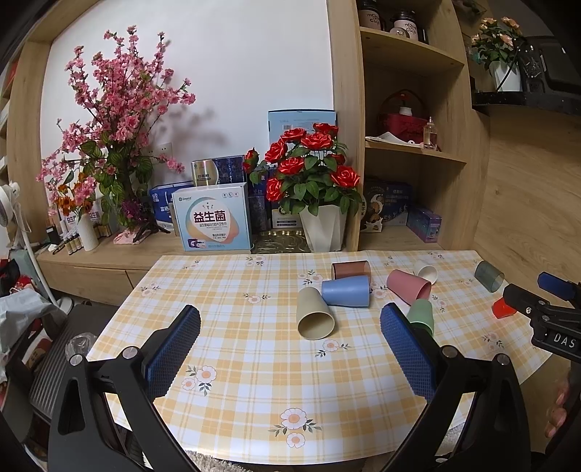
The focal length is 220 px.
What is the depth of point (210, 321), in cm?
45.9
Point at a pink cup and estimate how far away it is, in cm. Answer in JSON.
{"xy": [410, 287], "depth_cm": 45.8}
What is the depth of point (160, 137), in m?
0.896
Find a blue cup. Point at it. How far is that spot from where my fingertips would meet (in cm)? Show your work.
Where the fingertips would meet: pixel (288, 299), depth ≈ 13.1 cm
Blue cup: pixel (349, 291), depth ≈ 46.6 cm
Ahead = object depth - fingertip depth = 46.6 - 13.1 = 33.5 cm
Right of the fingertips ≈ 13.2 cm
Down from the fingertips ≈ 7.3 cm
Distance = √(ahead² + right² + down²) = √(33.5² + 13.2² + 7.3²) = 36.7 cm
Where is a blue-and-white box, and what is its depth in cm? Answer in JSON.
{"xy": [212, 214], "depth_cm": 76.2}
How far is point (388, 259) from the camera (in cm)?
67.8
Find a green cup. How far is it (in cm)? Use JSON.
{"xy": [420, 317], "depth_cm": 35.2}
